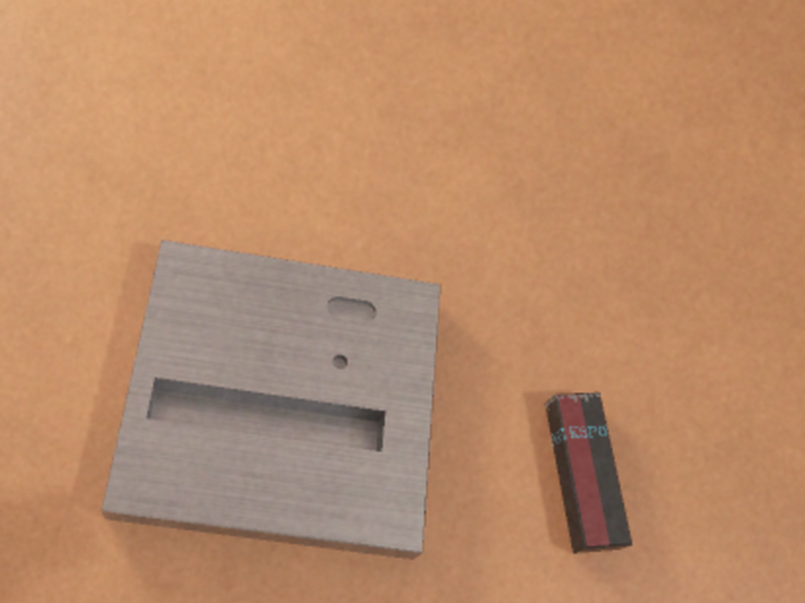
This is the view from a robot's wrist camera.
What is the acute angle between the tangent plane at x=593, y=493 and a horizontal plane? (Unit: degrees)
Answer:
0
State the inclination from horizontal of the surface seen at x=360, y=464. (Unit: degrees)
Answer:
0
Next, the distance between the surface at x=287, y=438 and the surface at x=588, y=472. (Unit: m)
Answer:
0.11
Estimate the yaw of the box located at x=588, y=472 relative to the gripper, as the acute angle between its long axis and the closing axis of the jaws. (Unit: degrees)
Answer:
83
